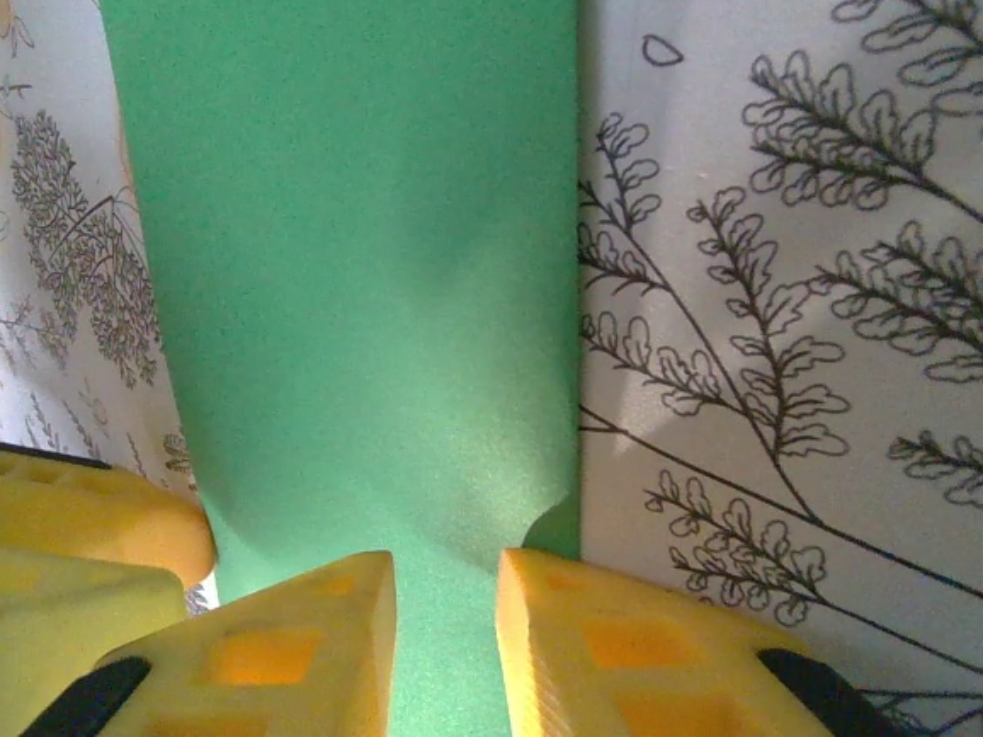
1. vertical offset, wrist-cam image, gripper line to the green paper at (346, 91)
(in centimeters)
up by 6.3 centimetres
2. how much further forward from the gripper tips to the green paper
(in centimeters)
around 2.3 centimetres
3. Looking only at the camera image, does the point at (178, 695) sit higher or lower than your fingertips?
lower
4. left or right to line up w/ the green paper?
left
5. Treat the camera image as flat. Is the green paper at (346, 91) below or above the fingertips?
above
